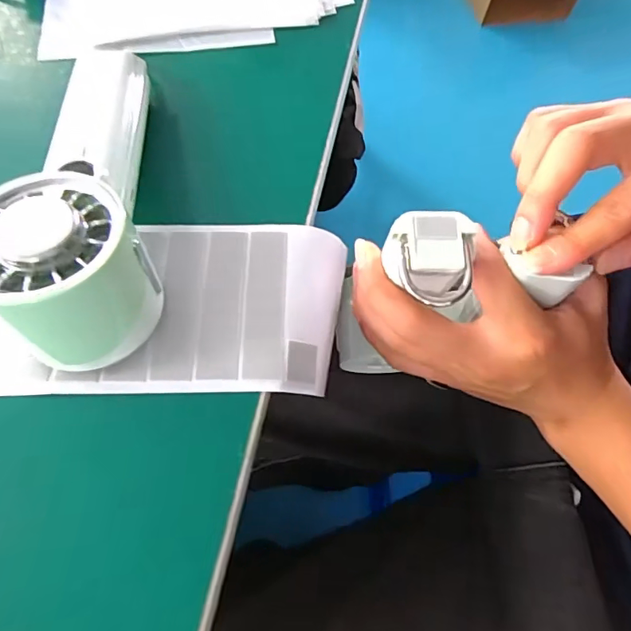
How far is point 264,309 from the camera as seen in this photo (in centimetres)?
28.5

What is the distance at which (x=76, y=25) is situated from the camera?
308 mm

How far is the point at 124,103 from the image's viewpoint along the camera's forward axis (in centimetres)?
26.3

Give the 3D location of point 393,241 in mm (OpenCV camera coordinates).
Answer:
(36, -35, 220)

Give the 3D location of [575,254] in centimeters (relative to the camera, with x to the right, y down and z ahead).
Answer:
(11.6, -2.8, 21.1)

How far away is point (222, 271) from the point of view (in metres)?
0.29

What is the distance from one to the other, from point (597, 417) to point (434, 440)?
0.15 meters

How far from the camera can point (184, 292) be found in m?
0.29

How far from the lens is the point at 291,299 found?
0.28 metres

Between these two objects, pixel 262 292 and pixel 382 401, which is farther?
pixel 382 401

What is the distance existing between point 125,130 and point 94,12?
0.12 meters

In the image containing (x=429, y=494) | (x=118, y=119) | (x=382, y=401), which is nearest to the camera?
(x=118, y=119)

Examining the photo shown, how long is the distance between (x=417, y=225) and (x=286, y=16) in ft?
0.66

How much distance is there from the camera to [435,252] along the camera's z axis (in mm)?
216

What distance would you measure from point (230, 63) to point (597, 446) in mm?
320

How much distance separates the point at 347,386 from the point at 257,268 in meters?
0.12

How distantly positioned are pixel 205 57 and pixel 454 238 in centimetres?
20.8

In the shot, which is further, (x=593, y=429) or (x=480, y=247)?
(x=593, y=429)

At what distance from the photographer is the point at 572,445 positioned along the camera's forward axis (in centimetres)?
28.4

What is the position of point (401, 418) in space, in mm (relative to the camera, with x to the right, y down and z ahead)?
(67, 78, 383)

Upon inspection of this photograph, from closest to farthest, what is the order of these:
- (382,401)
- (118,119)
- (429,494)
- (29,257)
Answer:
(29,257) < (118,119) < (382,401) < (429,494)

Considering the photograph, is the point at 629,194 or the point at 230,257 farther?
the point at 230,257

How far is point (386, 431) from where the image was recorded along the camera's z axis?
391 millimetres
